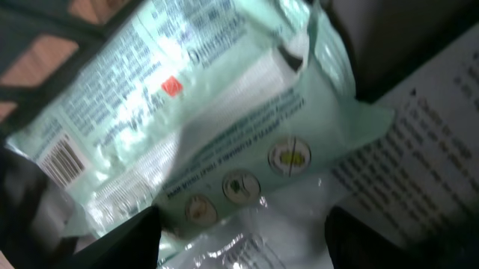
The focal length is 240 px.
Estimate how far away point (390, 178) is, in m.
0.083
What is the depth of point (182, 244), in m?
0.091
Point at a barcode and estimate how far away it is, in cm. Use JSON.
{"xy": [62, 164], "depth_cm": 8.9}
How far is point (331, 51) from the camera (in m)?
0.076
